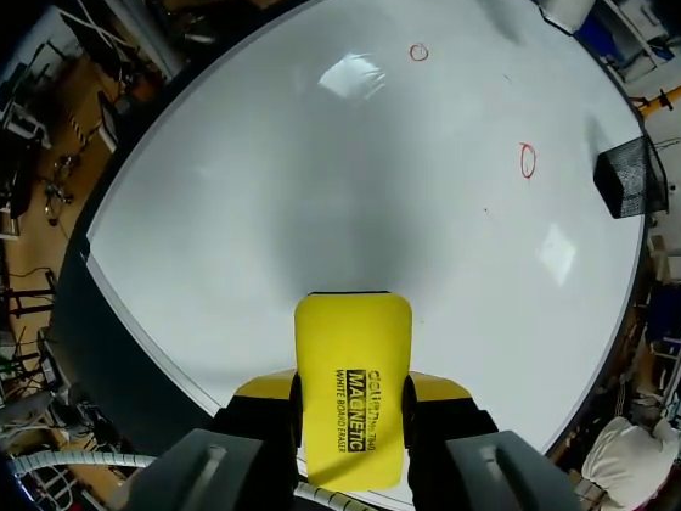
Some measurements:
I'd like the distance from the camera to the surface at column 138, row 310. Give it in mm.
172 mm
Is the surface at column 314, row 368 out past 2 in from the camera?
Yes
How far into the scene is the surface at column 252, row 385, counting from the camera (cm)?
8 cm
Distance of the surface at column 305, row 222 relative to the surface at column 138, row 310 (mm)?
172 mm
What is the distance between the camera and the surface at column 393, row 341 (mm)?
92 mm
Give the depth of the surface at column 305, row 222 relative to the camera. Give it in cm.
18 cm
